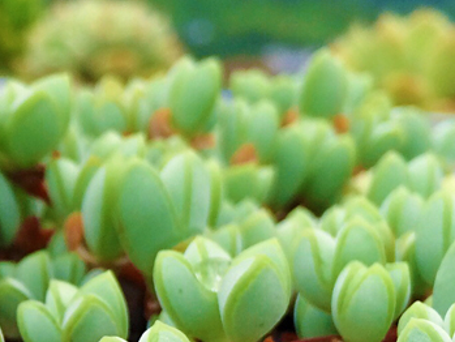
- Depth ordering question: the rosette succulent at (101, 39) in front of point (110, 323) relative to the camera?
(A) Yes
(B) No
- (B)
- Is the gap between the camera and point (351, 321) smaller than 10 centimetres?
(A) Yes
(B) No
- (B)
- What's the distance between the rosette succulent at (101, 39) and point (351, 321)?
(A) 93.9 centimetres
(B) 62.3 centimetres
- (B)
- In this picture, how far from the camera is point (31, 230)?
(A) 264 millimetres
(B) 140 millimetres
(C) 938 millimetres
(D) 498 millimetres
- (A)
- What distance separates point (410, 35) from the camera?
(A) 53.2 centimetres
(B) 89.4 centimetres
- (A)
